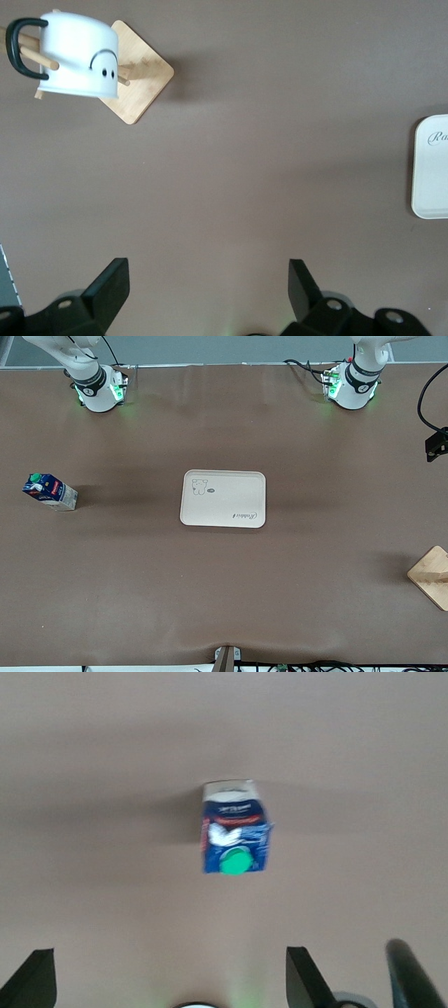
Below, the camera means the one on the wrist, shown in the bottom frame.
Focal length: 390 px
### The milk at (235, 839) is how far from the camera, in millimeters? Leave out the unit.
432

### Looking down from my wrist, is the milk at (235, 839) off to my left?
no

